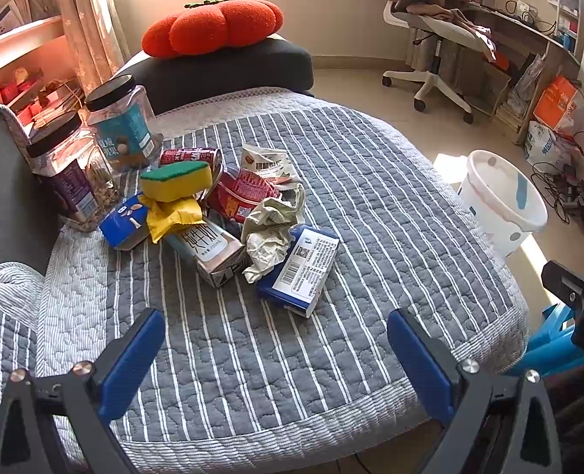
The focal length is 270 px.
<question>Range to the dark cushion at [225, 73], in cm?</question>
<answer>52.1 cm.</answer>
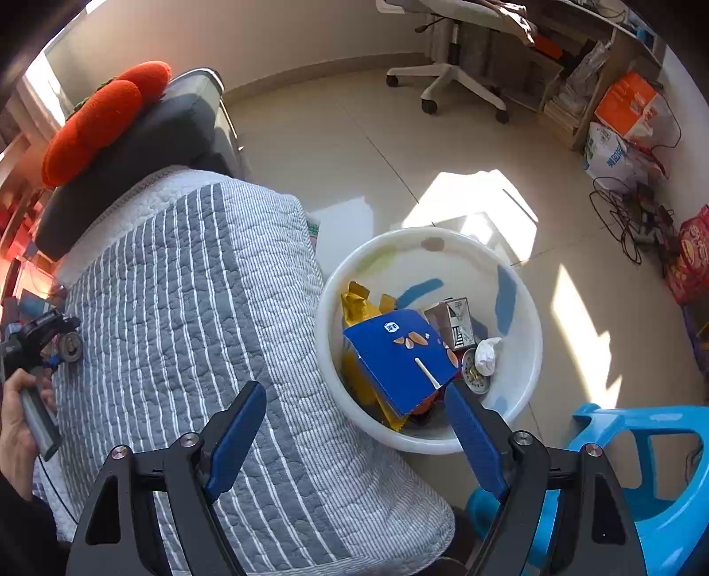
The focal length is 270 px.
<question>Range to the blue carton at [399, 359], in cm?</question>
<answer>19.2 cm.</answer>
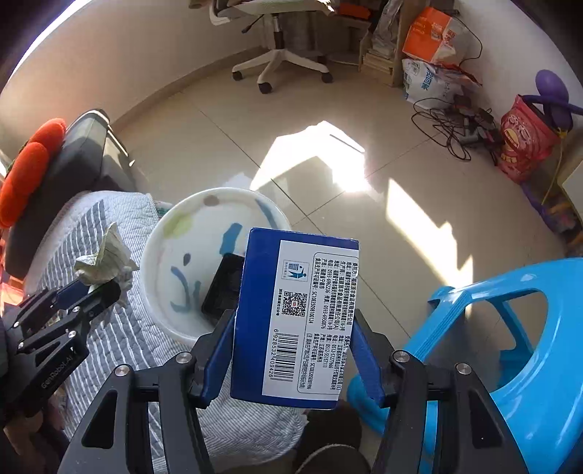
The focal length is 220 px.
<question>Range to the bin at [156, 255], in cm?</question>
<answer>25.0 cm.</answer>
